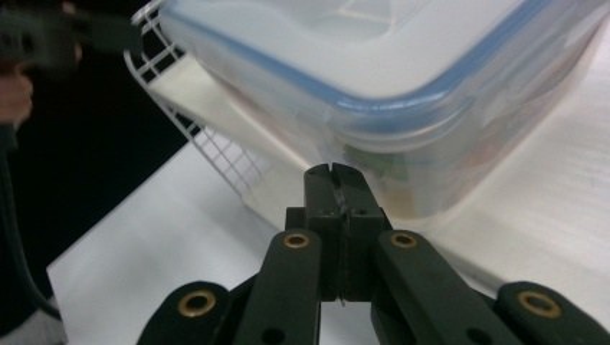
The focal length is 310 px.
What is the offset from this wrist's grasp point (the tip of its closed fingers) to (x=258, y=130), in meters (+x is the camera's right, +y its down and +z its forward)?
(-0.038, -0.033, 0.083)

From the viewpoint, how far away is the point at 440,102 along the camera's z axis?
0.077m

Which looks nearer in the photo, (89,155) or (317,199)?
(317,199)

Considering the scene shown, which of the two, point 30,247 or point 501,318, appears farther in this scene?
point 30,247

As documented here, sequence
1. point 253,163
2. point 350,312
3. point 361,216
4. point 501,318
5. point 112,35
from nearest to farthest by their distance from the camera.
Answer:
point 501,318 < point 361,216 < point 112,35 < point 350,312 < point 253,163

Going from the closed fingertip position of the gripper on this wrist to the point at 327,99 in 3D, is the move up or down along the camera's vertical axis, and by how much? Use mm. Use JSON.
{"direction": "up", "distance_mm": 26}

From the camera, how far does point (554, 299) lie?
0.182 feet

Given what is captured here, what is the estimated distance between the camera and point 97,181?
0.996 meters

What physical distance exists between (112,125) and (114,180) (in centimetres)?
20.2

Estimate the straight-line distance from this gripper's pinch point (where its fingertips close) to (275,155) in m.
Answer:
0.074

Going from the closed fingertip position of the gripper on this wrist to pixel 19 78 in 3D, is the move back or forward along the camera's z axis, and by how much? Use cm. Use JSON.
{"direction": "forward", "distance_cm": 12.3}

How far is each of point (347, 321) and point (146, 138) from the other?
94.1 cm

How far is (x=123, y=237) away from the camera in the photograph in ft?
1.567

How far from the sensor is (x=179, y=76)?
281 millimetres

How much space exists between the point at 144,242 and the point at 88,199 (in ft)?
2.379

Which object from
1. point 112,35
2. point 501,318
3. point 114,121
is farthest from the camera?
point 114,121

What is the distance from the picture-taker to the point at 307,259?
0.212 feet

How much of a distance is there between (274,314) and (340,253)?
0.111 feet

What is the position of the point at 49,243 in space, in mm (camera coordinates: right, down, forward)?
(-832, 234, 1012)

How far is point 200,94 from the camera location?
247mm

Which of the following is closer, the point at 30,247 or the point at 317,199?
the point at 317,199

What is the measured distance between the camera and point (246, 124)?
0.202m

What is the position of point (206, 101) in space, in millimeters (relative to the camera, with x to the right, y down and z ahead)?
(-74, -54, 236)

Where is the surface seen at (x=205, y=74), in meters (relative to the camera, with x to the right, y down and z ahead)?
(-0.085, -0.084, 0.267)

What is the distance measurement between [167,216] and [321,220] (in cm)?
45.2

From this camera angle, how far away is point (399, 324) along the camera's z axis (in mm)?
65

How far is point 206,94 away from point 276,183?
0.201 m
